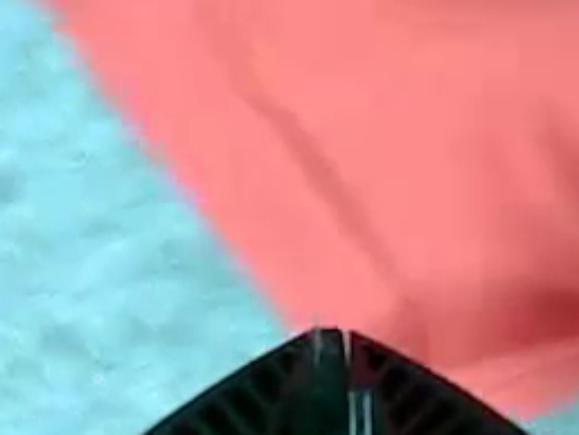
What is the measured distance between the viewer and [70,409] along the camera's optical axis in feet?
0.703

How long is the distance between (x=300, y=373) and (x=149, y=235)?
7.6cm

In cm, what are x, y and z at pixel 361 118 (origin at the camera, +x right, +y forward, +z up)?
(1.2, 17.4, 1.7)

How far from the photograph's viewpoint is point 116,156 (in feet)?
0.607

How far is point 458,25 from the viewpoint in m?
0.165

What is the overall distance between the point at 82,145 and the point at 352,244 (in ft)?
0.167

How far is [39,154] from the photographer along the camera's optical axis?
0.186 m

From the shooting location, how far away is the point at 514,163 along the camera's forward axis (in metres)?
0.174

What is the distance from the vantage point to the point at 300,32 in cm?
17.0

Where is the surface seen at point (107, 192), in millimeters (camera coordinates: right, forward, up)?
(-33, 189, 5)

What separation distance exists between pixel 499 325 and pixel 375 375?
72 mm

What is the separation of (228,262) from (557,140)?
0.065 meters

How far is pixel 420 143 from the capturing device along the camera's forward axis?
0.571 feet

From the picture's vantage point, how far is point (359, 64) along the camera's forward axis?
171 mm

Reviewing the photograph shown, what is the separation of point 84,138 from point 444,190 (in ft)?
0.209

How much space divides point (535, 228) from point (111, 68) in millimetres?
78

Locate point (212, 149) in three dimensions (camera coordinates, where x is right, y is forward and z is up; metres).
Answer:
(-0.013, 0.183, 0.012)

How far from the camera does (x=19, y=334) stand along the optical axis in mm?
206
